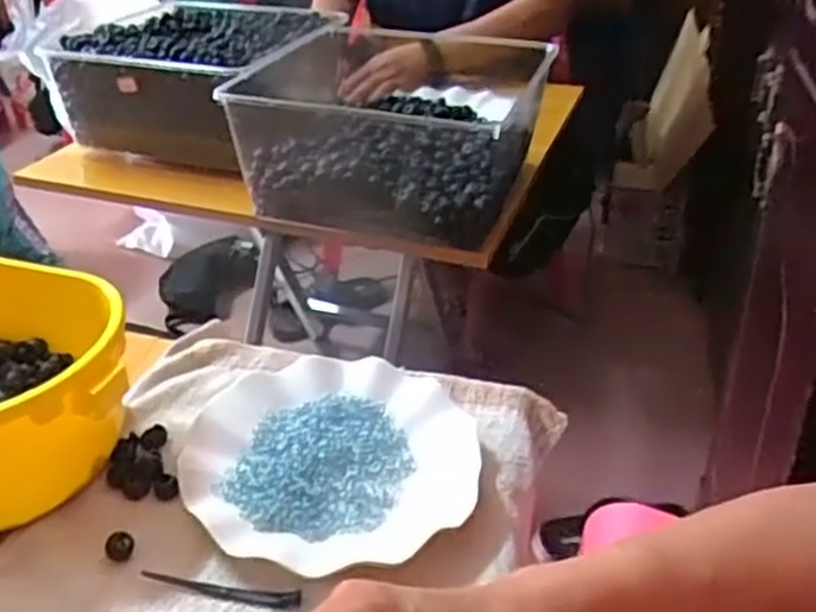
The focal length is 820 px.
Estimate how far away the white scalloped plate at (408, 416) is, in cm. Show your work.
Endpoints: (175, 467), (481, 467)
Actual size ~ 19.9 cm
Apparent size = 481 - 175 = 306 px
Depth = focal length * actual size / apparent size = 820 * 19.9 / 306 = 53.3 cm
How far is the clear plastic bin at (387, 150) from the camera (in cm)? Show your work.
Endpoints: (214, 100), (534, 125)
Actual size ~ 35.5 cm
Apparent size = sqrt((534 - 214)**2 + (125 - 100)**2) = 321 px
Depth = focal length * actual size / apparent size = 820 * 35.5 / 321 = 90.7 cm
